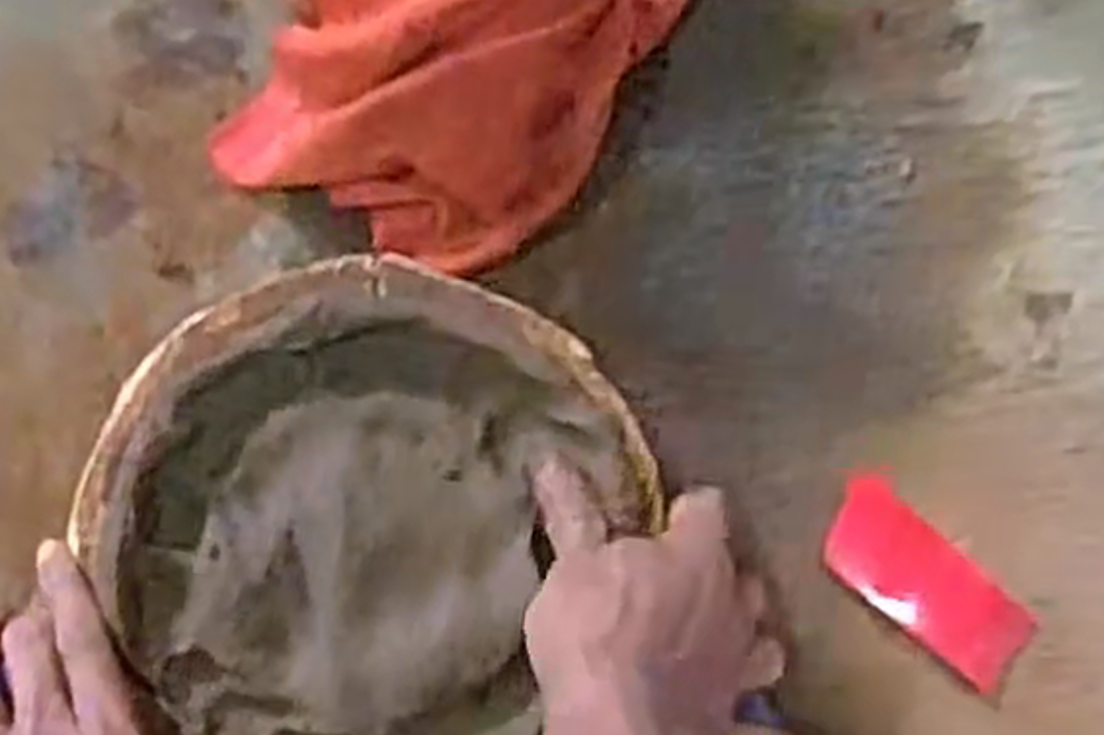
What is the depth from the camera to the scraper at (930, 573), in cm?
65.3
